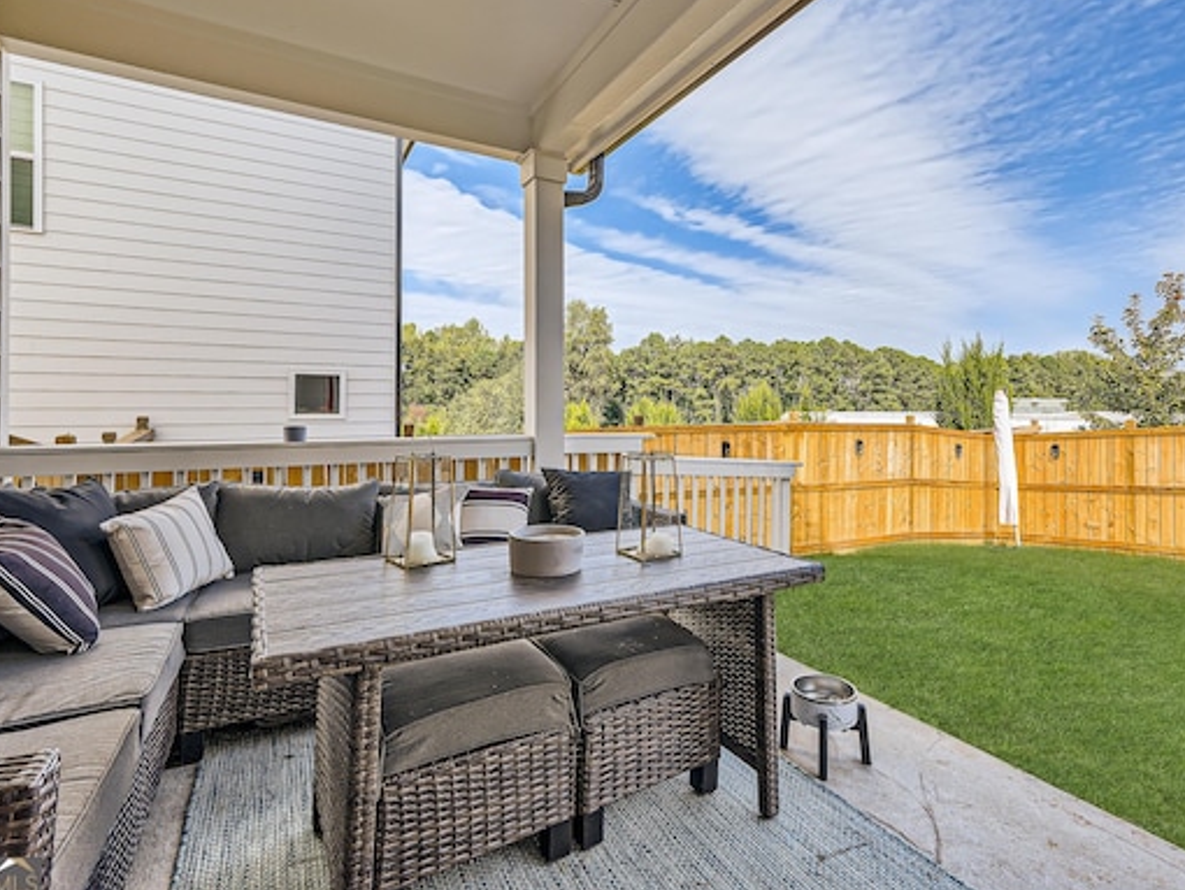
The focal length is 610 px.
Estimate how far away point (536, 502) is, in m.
3.180
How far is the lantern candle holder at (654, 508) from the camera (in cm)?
202.5
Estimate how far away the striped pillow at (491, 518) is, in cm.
291.0
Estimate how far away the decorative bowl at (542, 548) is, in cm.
177.1
